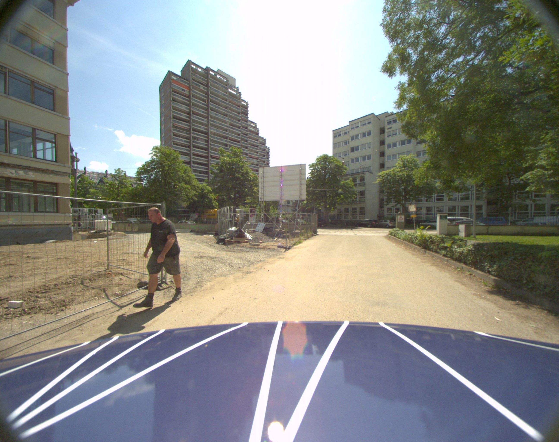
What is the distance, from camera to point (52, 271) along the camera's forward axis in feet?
22.1

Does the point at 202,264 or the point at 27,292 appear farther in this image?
the point at 202,264

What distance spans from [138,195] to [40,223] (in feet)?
43.2

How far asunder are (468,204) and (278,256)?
46.5 meters

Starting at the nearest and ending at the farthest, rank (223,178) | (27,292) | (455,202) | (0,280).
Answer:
(27,292), (0,280), (223,178), (455,202)

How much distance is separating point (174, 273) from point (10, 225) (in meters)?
20.5

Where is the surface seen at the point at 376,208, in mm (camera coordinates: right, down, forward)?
(22925, -3519, 46771)

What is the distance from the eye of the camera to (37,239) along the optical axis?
15456 millimetres

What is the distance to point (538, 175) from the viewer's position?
1691cm

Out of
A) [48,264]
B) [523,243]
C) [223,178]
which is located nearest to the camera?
[48,264]

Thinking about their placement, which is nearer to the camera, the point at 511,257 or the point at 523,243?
the point at 511,257

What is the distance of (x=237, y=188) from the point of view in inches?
976

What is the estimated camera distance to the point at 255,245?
11.1 meters

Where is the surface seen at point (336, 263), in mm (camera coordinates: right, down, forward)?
(2139, 1518, 7472)

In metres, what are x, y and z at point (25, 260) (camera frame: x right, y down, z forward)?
(-10.73, 1.57, 8.27)

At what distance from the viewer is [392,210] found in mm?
45406

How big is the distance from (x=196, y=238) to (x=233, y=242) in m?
6.98

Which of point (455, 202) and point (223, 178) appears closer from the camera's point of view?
point (223, 178)

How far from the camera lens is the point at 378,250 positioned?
32.9 feet

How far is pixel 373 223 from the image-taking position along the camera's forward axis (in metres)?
34.5

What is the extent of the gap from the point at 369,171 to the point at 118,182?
48.5m

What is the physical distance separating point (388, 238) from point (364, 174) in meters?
32.0

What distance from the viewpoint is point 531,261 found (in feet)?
11.8
